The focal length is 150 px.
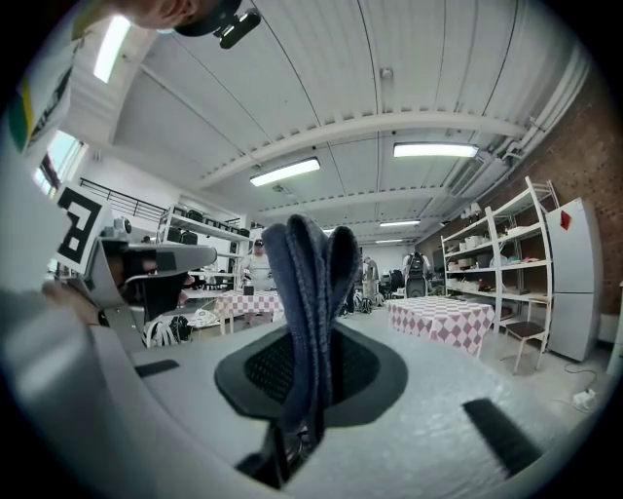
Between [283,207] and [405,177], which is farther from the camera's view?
[283,207]

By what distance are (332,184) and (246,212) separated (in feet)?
8.33

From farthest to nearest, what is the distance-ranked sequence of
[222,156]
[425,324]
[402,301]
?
1. [222,156]
2. [402,301]
3. [425,324]

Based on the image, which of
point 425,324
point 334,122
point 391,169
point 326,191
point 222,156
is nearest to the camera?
point 425,324

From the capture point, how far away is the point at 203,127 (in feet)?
4.56

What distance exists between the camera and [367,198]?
3.28 m

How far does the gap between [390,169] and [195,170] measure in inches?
147.11

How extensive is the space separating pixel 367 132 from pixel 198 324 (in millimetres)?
2983

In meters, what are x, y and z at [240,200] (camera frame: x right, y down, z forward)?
(-1.894, -1.174, 3.545)

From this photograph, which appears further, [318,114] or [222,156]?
[222,156]

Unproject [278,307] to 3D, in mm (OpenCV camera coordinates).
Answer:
(-466, 862, 1893)

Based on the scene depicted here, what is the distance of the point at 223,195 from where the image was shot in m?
3.23

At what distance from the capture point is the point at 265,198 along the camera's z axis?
11.568ft

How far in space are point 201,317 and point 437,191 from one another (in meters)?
4.93

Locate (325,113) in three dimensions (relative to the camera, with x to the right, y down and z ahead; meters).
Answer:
(0.155, -1.586, 1.415)

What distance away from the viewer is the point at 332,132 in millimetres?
1533

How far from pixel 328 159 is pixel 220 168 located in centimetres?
198.4

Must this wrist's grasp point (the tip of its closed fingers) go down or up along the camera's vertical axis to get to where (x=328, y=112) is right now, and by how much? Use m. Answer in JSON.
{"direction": "up", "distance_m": 1.644}

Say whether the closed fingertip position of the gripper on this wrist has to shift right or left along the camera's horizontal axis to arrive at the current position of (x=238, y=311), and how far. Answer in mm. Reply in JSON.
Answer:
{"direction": "left", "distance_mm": 996}

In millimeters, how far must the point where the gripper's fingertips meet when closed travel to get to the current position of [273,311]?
2029

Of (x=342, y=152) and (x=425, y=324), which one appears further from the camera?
(x=342, y=152)

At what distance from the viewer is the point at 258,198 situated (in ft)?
11.47

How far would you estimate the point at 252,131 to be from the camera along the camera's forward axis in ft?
5.31

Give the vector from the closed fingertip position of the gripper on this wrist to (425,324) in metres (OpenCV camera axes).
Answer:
(0.728, 0.452, 0.622)

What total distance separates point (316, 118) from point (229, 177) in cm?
207.1

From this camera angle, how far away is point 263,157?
1.92 metres

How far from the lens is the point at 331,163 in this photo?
2330 mm
